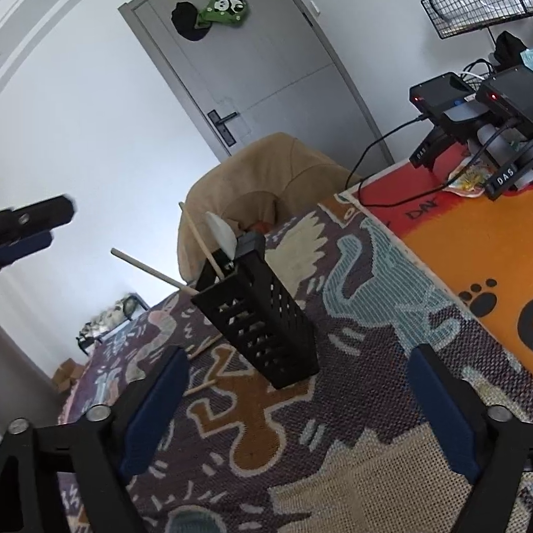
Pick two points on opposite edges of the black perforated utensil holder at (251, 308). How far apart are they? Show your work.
Physical size ≈ 13.5 cm
Edges: (218, 251), (292, 383)
Size in the image = √((292 − 218)² + (383 − 251)²) = 151 px
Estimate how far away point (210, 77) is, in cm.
143.6
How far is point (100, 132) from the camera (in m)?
1.460
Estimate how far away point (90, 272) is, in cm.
184.0
